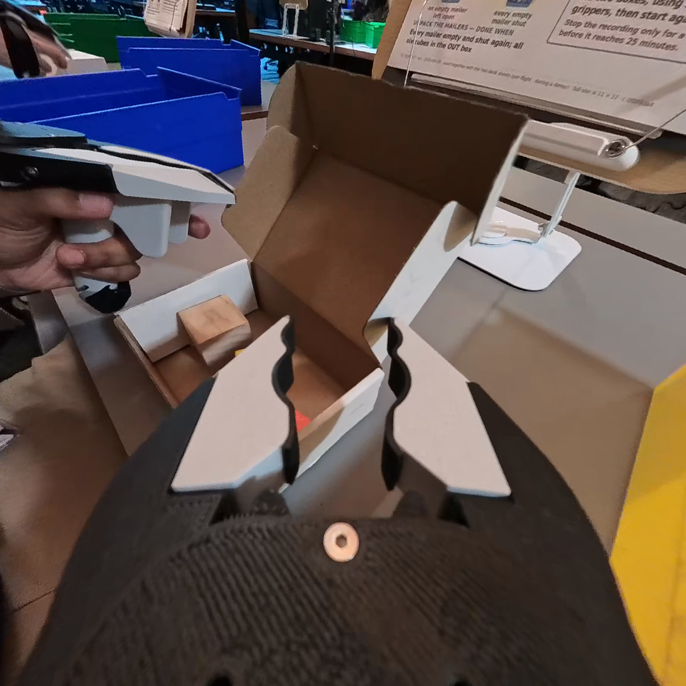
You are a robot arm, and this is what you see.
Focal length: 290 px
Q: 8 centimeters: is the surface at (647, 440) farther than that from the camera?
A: yes
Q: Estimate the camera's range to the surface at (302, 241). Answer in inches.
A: 8.4 inches
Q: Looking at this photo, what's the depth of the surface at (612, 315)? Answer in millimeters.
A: 306 millimeters
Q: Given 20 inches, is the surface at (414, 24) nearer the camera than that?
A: yes
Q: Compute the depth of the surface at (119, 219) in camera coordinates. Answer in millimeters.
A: 188 millimeters
